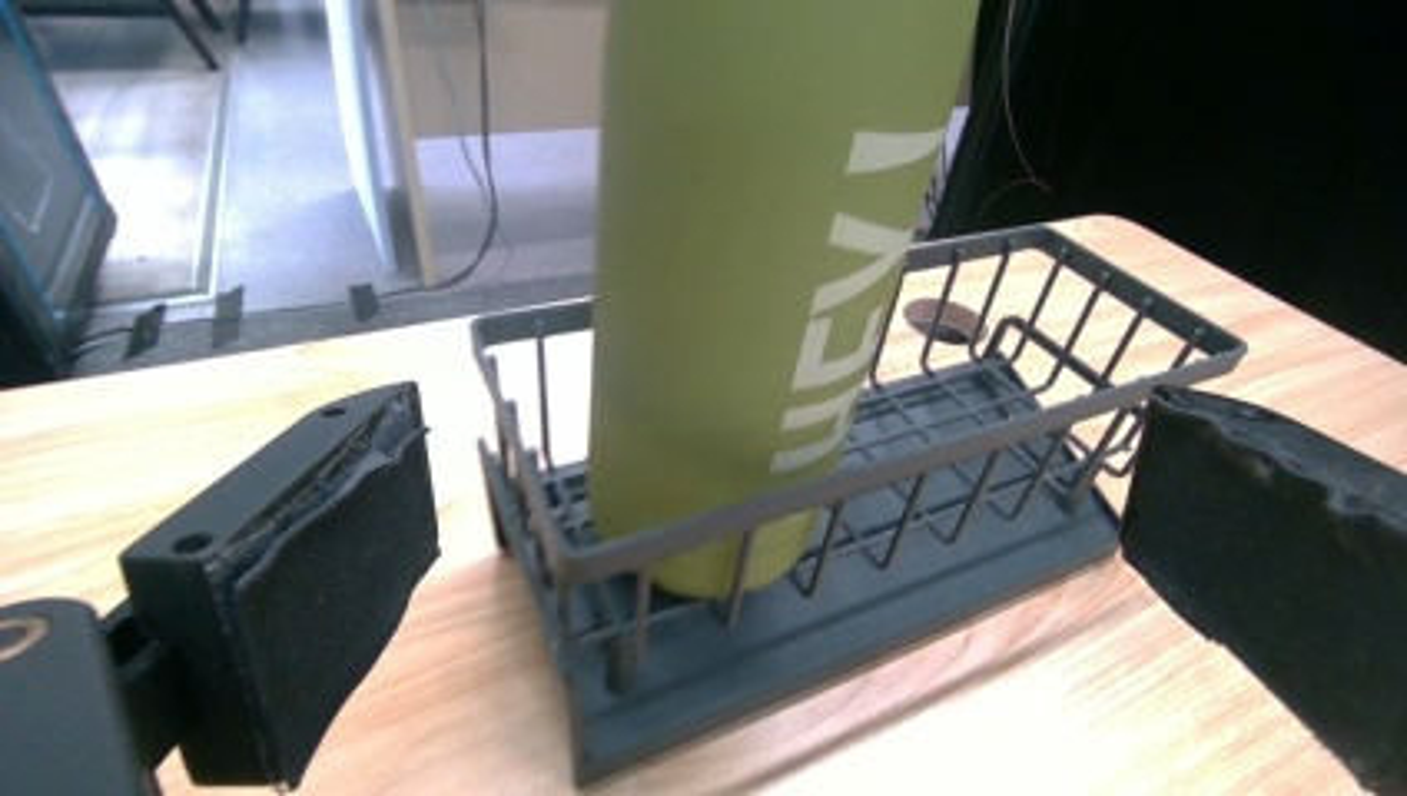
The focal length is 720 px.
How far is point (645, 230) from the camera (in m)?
0.138
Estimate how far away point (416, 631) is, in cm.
23.9
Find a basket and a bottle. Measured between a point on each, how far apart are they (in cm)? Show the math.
Basket: pixel (695, 671), depth ≈ 21.8 cm
Bottle: pixel (778, 97), depth ≈ 11.6 cm
Gap across the image ≈ 13.2 cm
Depth gap = 21.8 - 11.6 = 10.2 cm
Total distance = √(gap across the image² + depth gap²) = √(13.2² + 10.2²) = 16.7 cm
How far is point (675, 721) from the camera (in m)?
0.210
